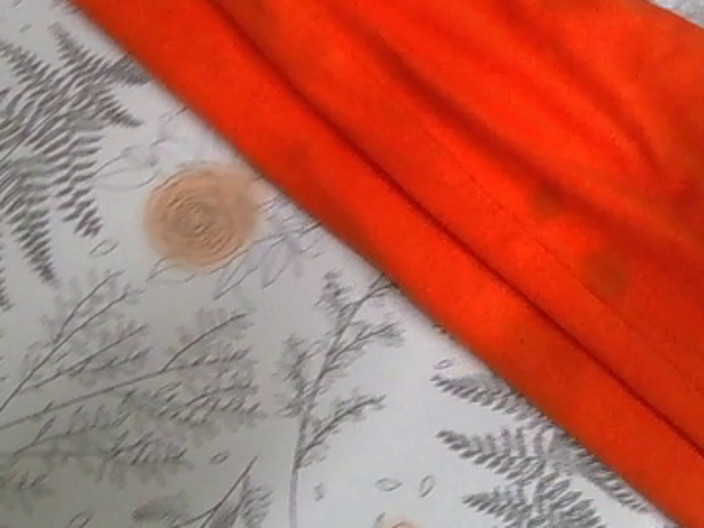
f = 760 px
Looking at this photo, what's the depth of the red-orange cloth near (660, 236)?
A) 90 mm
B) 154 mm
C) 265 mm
C
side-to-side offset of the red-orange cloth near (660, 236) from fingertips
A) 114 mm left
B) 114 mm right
B
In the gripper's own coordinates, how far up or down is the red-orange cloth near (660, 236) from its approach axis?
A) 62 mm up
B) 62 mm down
B
